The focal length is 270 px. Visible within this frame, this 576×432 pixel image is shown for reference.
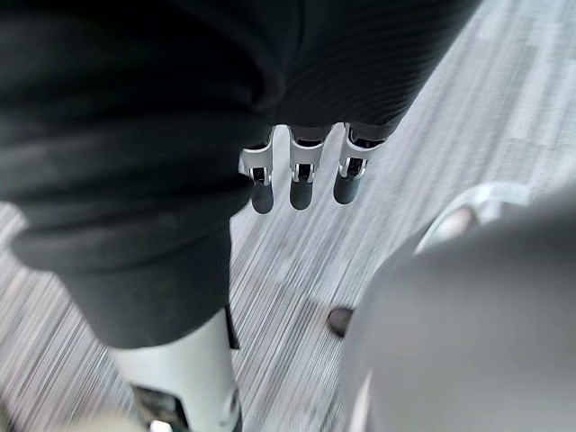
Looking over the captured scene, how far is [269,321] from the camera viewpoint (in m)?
0.57

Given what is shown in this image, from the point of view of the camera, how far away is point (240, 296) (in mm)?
599

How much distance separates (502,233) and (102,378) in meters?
0.76

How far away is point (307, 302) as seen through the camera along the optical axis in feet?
1.82

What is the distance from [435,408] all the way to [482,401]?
30 millimetres

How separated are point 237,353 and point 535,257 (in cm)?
54.8

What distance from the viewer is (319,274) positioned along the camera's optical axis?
0.56 meters

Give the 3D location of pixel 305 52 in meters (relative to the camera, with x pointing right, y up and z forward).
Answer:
(0.006, 0.039, 0.061)

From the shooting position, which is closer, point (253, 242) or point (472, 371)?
point (472, 371)

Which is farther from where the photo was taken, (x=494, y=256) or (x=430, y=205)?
(x=430, y=205)

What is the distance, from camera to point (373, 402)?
0.538 feet

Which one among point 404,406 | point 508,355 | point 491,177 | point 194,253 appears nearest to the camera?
point 194,253

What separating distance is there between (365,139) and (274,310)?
0.50 meters

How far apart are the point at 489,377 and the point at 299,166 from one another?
0.517 feet

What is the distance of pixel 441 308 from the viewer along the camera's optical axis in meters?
0.18

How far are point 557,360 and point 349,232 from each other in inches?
17.19

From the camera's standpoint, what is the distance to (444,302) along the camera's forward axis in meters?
0.18

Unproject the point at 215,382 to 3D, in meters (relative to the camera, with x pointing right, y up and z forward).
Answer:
(-0.016, -0.039, 0.068)

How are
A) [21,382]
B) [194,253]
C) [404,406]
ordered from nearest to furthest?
[194,253] → [404,406] → [21,382]

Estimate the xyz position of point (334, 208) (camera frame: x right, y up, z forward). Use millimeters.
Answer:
(114, 39, 584)

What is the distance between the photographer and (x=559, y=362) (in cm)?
12.5

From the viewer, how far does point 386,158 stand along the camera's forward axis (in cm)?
56.8

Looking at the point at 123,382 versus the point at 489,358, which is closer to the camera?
the point at 489,358
